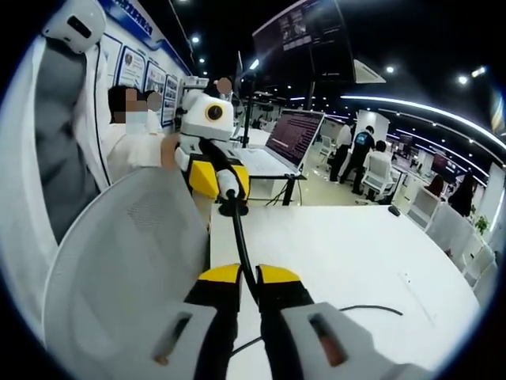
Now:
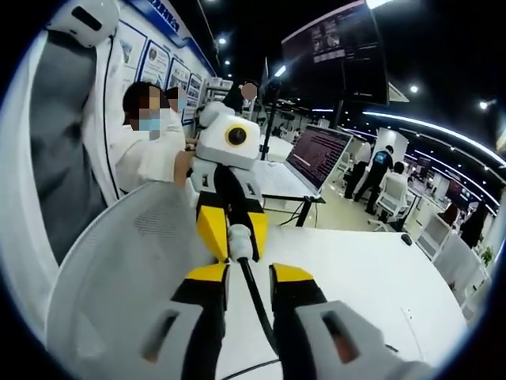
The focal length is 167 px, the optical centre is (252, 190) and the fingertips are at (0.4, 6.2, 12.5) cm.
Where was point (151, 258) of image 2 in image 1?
[144, 242]
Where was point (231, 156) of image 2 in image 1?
[211, 130]
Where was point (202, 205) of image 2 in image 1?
[193, 160]
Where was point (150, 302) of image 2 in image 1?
[147, 288]
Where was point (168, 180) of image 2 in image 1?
[156, 164]
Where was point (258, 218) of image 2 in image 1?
[240, 169]
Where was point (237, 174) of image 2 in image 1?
[218, 144]
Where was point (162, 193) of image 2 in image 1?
[151, 178]
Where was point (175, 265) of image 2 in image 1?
[167, 250]
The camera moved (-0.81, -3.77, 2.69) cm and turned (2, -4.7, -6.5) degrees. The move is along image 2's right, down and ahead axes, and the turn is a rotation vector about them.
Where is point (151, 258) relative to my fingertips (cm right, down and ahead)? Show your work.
Match in image 1: (144, 242)
Lens distortion: too large to triangulate
Estimated depth: about 21.5 cm
Right of the camera: about -16.2 cm
Down from the camera: about 10.8 cm
From the fingertips = (right, down, depth) - fingertips = (-16.2, 10.8, 21.5) - (0.4, 6.2, 12.5) = (-16.6, 4.6, 9.0) cm
Between the fingers? no
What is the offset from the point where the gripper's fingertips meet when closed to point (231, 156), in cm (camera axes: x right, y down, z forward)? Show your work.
Match in image 1: (211, 130)
Lens distortion: too large to triangulate
Estimated depth: about 20.9 cm
Right of the camera: about -2.8 cm
Down from the camera: about -4.4 cm
From the fingertips = (right, down, depth) - fingertips = (-2.8, -4.4, 20.9) - (0.4, 6.2, 12.5) = (-3.2, -10.6, 8.4) cm
Between the fingers? no
